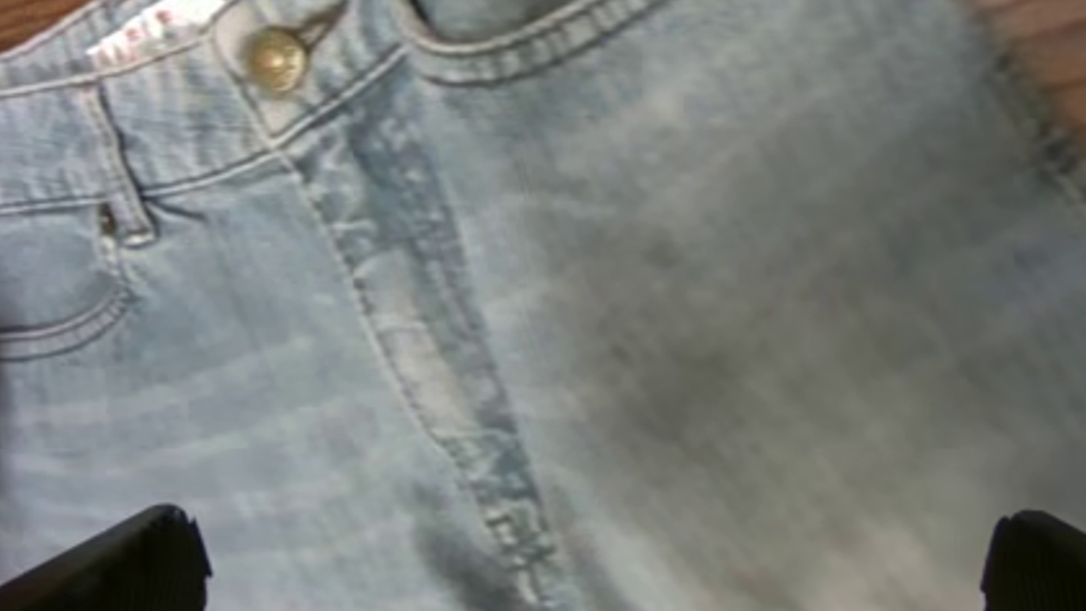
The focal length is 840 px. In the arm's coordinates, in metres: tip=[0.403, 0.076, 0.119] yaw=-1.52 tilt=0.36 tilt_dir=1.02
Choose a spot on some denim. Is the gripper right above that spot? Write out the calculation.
Denim: at (597, 326)
Where the gripper would land: (743, 283)
Offset right in the image ≈ -0.038 m
Offset up in the image ≈ -0.015 m
Image right, in the arm's axes = (cos(yaw), sin(yaw)) = (cos(-1.52), sin(-1.52)) = (0.051, -0.999)
Image up, in the arm's axes = (-sin(yaw), cos(yaw)) = (0.999, 0.051)
Move = offset right * image right + offset up * image up = -0.038 * (0.051, -0.999) + (-0.015) * (0.999, 0.051) = (-0.017, 0.037) m
New position = tip + move = (0.403, 0.076) + (-0.017, 0.037) = (0.386, 0.113) m
Distance to move = sqrt((-0.017)^2 + 0.037^2) = 0.041 m
Lined up (within 0.02 m)? 0.041 >= 0.02, so no
